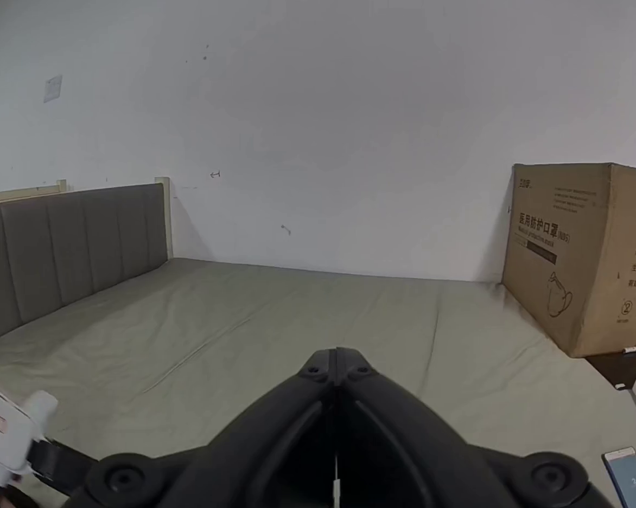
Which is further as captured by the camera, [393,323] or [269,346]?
[393,323]

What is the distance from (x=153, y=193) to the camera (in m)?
1.22

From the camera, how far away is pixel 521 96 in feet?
3.11

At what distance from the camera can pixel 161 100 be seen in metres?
1.24

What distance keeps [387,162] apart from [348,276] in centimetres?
47.4

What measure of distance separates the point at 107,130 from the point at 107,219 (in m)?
0.75

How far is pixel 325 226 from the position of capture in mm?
1250

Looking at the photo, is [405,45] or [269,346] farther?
[405,45]

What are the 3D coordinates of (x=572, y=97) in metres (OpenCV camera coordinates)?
(1.083, -0.640, 0.886)

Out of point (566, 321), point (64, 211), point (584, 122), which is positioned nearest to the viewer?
point (566, 321)

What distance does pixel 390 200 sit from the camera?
3.854ft

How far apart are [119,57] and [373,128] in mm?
1440

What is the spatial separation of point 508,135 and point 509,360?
87.7 cm

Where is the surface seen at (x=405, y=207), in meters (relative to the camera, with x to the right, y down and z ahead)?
(0.346, -0.179, 1.170)

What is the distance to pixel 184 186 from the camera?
1.33 metres

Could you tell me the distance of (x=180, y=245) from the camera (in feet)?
4.62

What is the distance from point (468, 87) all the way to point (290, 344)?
3.675 feet

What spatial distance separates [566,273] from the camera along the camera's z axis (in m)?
0.67

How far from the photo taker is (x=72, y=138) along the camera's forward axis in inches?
55.14

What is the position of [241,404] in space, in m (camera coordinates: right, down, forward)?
(-0.140, 0.276, 0.515)

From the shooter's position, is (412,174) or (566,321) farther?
(412,174)

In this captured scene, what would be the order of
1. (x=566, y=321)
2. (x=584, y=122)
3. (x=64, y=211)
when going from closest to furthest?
1. (x=566, y=321)
2. (x=64, y=211)
3. (x=584, y=122)
